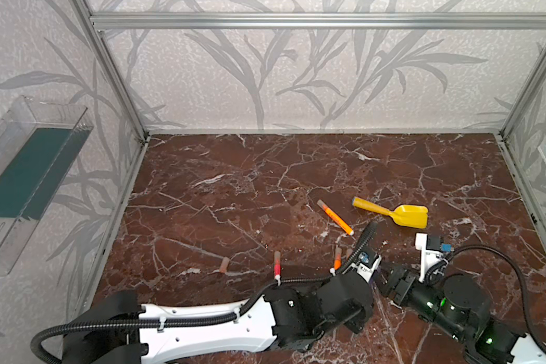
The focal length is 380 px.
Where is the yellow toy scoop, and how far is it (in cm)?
(408, 215), 103.5 cm
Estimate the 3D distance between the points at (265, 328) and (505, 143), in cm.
106.3
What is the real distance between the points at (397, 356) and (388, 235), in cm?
29.2
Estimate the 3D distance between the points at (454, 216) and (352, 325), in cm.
50.7
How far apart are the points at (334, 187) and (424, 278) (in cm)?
45.0
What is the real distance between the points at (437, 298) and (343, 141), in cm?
63.6
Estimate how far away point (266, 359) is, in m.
0.813
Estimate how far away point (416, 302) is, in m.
0.697
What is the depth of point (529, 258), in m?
0.966
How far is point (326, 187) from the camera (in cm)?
110.0
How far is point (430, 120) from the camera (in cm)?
126.2
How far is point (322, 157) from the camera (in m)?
1.173
